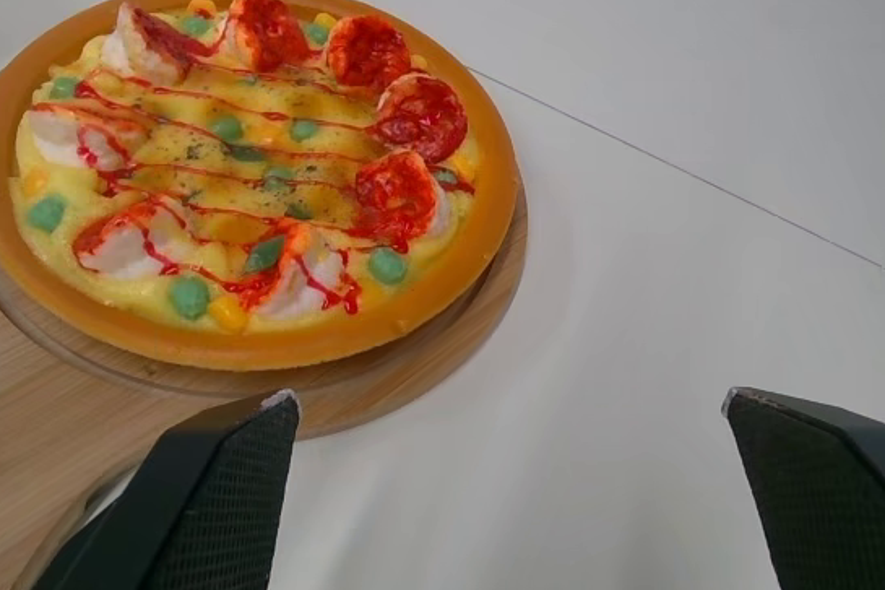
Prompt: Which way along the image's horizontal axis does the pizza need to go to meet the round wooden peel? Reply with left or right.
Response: Left.

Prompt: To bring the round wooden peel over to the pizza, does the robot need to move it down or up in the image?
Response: Up.

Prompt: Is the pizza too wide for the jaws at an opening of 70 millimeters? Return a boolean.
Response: True

